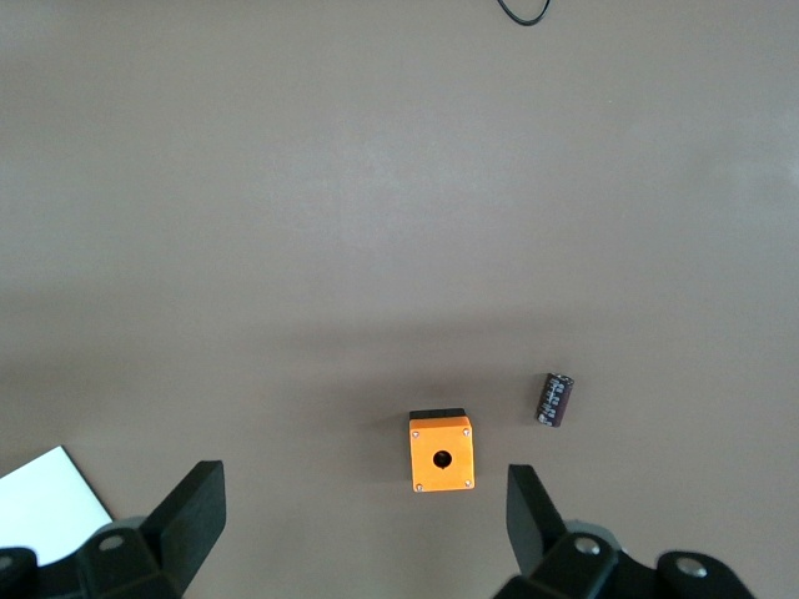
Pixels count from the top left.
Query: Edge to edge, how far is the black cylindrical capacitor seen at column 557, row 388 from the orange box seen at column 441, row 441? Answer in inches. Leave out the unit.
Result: 3.6
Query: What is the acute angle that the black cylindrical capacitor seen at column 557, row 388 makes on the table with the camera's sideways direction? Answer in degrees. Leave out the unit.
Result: 75
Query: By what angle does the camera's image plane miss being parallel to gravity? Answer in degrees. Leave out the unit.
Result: 83
